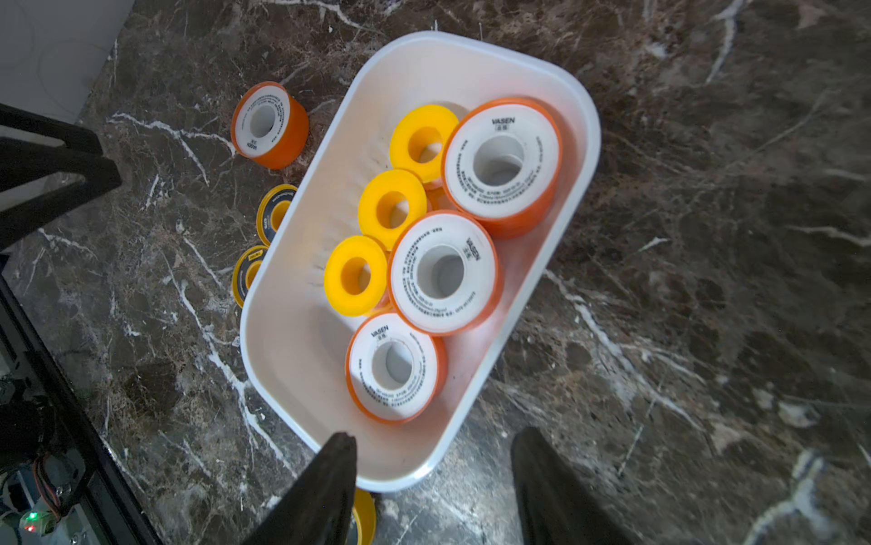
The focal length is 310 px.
Along the viewing direction, how far away is the storage box at (302, 339)?
Answer: 24.5 cm
what's the side-to-side gap from the fingers to the storage box at (302, 339)
Answer: 10.7 cm left
